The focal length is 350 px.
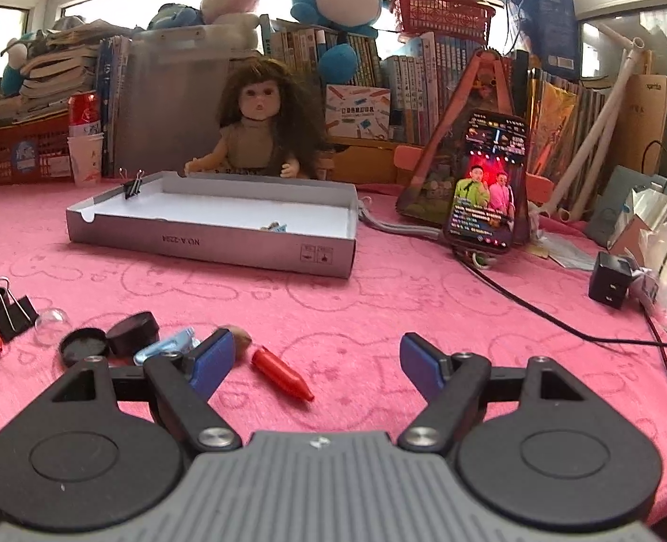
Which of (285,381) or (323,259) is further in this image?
(323,259)

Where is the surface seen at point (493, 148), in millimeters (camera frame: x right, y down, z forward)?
(185, -138, 360)

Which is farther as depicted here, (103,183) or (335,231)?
(103,183)

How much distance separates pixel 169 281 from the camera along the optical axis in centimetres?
26.2

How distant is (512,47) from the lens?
0.567 m

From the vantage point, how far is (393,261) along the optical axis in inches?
13.55

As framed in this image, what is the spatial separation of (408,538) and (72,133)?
28.30 inches

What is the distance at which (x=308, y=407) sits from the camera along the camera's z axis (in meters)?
0.167

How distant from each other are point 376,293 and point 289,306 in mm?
71

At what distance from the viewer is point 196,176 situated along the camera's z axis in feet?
1.623

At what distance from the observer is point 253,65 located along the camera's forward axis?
18.18 inches

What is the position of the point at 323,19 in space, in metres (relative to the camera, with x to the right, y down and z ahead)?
(-0.016, -0.494, 0.569)

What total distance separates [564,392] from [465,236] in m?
0.308

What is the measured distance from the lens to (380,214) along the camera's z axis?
1.634 ft

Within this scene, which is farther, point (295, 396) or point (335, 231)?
point (335, 231)

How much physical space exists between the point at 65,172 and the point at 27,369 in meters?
0.628

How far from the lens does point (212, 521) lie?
0.122 ft
